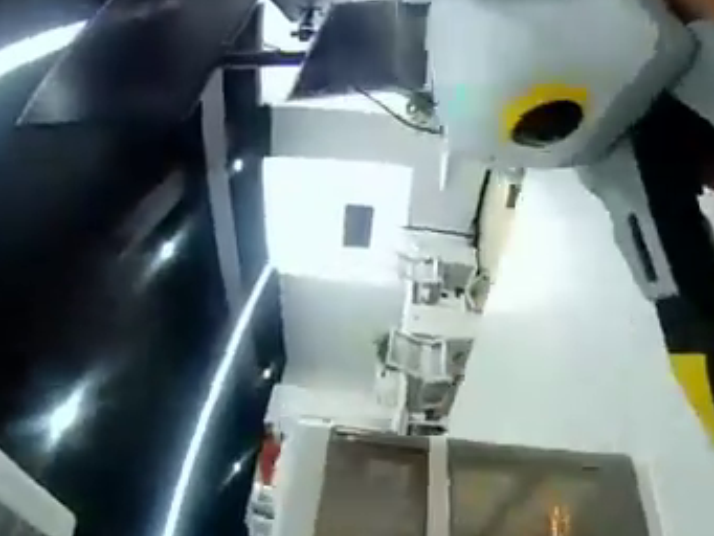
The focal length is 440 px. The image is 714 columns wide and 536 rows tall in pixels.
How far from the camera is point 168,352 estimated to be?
3785 mm

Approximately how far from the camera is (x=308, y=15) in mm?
1705

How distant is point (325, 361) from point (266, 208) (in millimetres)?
2234

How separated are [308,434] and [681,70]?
0.254 metres

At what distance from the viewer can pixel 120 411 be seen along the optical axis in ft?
9.897

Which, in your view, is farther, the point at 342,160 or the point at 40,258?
the point at 342,160

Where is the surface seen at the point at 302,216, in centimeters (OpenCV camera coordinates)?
(-62.9, -60.6, 509.1)

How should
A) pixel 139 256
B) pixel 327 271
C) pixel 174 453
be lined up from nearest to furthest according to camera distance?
pixel 139 256
pixel 174 453
pixel 327 271

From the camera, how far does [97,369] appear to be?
2783 millimetres

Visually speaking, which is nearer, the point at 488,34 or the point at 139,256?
the point at 488,34

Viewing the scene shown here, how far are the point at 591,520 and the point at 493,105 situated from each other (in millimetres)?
232

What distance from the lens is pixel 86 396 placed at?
2.632 meters

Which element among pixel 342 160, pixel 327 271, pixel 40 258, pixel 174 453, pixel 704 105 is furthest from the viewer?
pixel 327 271

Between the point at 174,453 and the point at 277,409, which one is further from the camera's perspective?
the point at 277,409

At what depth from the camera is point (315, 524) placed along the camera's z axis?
7.90 inches

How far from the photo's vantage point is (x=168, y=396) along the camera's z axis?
3.728m

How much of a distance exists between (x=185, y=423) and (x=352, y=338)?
97.36 inches

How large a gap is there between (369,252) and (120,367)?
2991mm

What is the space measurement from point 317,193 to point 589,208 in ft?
15.236

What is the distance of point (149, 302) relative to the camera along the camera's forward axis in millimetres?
3515

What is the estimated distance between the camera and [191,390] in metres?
4.162

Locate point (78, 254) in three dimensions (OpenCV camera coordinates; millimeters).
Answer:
(-1901, -211, 2608)

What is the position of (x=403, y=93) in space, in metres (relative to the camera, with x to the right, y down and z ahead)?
(0.065, -0.284, 0.669)
